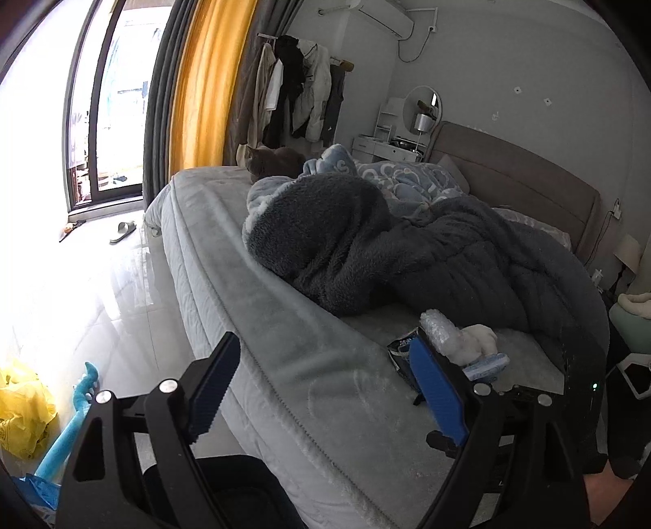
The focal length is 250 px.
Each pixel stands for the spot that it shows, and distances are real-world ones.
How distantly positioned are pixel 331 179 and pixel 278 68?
148.6 centimetres

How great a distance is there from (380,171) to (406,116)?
5.561ft

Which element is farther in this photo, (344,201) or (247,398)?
(344,201)

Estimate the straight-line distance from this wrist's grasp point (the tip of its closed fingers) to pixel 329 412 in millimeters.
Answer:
144

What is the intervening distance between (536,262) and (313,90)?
1826 millimetres

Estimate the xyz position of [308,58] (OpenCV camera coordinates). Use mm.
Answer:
(-111, -1559, 1361)

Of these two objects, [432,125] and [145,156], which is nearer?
[145,156]

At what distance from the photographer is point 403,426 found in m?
0.211

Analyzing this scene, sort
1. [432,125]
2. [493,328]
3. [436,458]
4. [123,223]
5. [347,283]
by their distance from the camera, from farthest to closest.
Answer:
[432,125] > [123,223] > [493,328] > [347,283] > [436,458]

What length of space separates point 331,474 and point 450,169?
1883 mm

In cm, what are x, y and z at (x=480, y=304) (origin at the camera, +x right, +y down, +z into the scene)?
(27.5, 6.2, 37.6)

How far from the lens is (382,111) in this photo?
222.6 cm

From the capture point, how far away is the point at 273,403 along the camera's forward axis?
0.761ft

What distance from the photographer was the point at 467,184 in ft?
5.284

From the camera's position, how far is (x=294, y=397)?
237 mm

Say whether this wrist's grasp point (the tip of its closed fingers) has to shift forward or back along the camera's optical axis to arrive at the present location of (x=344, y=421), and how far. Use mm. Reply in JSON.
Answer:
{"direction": "forward", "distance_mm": 86}

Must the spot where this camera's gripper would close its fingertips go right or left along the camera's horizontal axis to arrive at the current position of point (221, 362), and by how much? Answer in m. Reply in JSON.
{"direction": "left", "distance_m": 0.041}

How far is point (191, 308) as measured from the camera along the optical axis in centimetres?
42.1

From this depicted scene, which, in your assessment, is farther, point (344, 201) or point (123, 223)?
point (123, 223)

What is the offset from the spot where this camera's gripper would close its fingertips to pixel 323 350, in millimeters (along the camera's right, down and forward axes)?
(0, 62, 161)

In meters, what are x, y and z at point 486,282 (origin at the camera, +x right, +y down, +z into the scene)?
(0.303, 0.024, 0.395)

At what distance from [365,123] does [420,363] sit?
8.877 ft

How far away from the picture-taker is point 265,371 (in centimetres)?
26.1

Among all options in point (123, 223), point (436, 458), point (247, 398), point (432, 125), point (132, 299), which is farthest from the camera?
point (432, 125)

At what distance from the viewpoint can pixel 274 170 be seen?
0.813 metres

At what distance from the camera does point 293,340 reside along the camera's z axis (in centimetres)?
29.7

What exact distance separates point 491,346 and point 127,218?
1.970m
